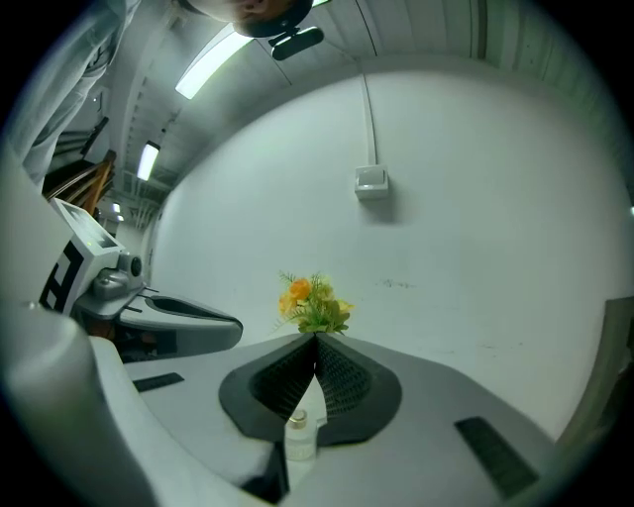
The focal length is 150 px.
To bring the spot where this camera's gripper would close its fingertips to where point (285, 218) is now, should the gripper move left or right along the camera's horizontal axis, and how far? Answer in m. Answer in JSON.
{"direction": "left", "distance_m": 0.112}

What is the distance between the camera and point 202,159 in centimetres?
125.1

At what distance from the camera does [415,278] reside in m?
0.323

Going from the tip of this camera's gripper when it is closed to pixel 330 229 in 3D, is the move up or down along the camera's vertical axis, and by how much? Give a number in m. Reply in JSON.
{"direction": "up", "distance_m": 0.116}

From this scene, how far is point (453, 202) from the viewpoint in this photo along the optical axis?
1.029 ft

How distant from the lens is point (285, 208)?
53.6 cm

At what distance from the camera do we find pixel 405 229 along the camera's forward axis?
1.168 feet

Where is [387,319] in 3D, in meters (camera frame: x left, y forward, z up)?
(-0.167, 0.329, -0.167)

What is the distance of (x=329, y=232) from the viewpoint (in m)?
0.442

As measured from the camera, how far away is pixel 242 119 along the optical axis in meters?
1.046

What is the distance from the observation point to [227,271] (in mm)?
618

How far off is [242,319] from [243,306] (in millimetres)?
52

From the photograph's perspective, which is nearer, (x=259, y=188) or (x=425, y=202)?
(x=425, y=202)

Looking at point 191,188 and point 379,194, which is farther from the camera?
point 191,188

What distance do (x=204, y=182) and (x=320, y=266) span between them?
1.277 metres

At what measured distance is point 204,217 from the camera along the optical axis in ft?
2.813

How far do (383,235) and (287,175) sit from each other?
445 millimetres

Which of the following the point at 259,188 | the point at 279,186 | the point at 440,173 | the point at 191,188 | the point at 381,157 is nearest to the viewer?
the point at 440,173

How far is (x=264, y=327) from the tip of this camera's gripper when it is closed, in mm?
457

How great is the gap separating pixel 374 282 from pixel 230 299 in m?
0.578

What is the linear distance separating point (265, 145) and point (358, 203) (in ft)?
2.206

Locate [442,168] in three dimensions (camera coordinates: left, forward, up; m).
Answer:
(-0.363, 0.337, 0.241)

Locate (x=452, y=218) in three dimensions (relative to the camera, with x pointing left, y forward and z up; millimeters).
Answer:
(-344, 310, 83)

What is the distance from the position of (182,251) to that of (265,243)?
3.206ft

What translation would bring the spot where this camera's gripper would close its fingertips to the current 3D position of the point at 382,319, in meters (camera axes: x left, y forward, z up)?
(-0.163, 0.227, -0.115)

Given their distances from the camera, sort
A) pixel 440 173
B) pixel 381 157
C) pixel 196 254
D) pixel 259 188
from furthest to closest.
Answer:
pixel 196 254 > pixel 259 188 > pixel 381 157 > pixel 440 173
